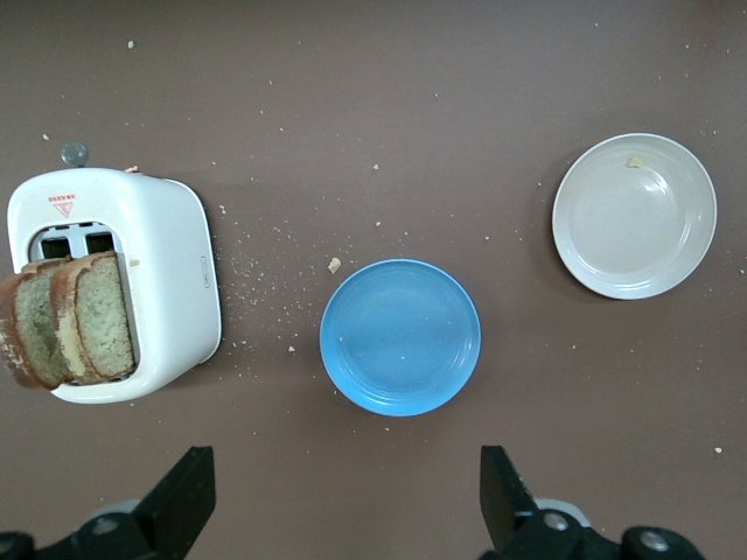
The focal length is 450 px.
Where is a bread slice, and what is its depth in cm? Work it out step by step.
Location: (89, 314)
Edges: (80, 259), (100, 381)
Apparent span = √((100 − 80)² + (381 − 259)²) = 124 px
Actual span ≈ 10.8 cm
Depth = focal length × actual span / apparent span = 450 × 10.8 / 124 = 39.2 cm
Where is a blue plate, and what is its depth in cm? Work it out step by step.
Location: (400, 323)
Edges: (344, 394), (456, 281)
Apparent span = √((456 − 344)² + (394 − 281)²) = 159 px
Actual span ≈ 19.7 cm
Depth = focal length × actual span / apparent span = 450 × 19.7 / 159 = 55.8 cm
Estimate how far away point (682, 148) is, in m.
0.528
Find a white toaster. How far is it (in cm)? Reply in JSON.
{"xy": [76, 212], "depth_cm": 40.5}
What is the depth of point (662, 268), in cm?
55.3
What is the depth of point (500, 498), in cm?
12.3
